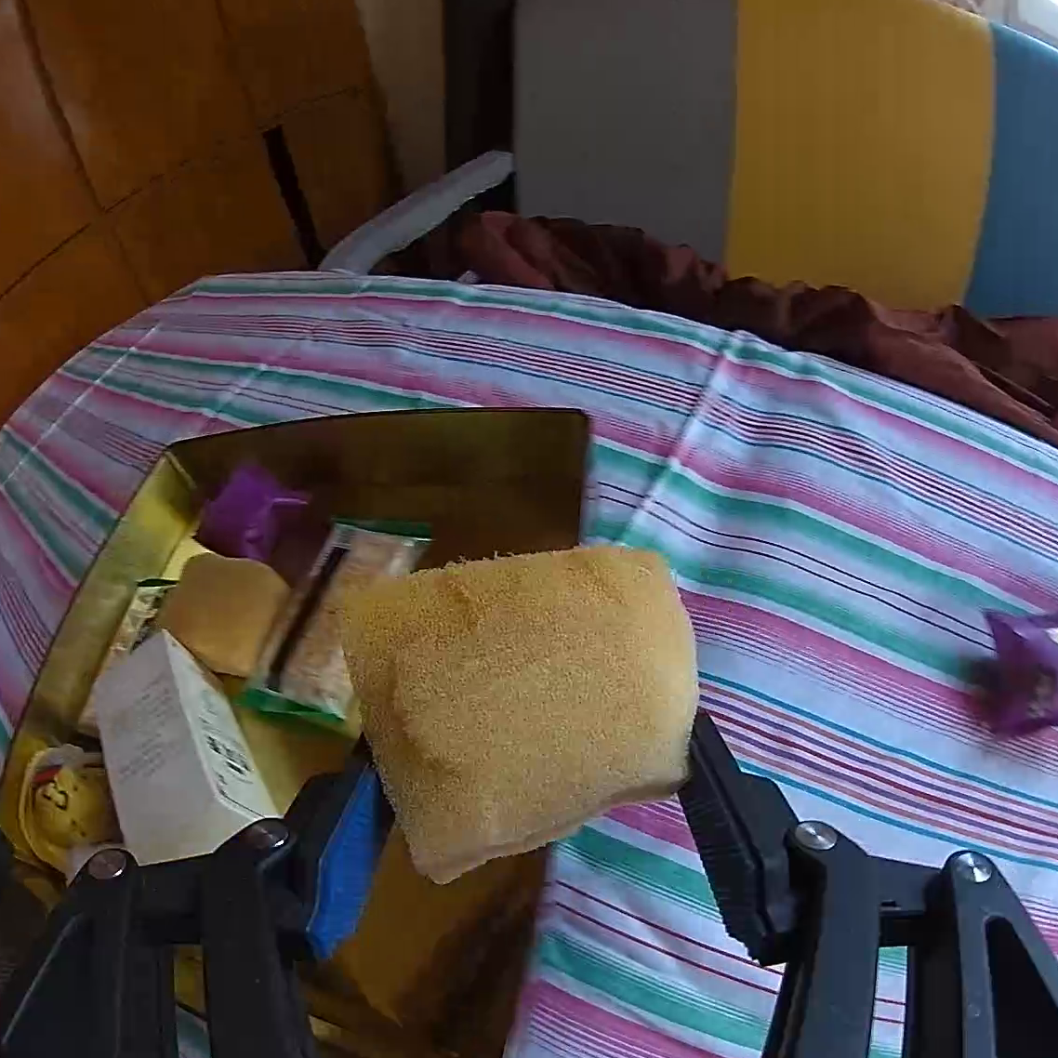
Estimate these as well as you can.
The yellow sponge @ 528,691 is approximately 68 mm in width.
Between the purple packet @ 244,522 and the yellow sponge @ 528,691, the greater distance from the camera belongs to the purple packet.
From the purple packet @ 244,522 to the yellow sponge @ 528,691 it is 246 mm.
